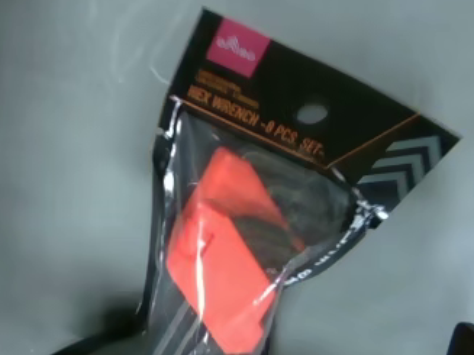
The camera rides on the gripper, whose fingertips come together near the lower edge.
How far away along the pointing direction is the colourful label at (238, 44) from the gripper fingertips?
6.4 cm
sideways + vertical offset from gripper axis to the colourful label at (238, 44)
right: 0.8 cm and up: 4.9 cm
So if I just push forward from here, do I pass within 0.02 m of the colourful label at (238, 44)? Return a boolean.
false
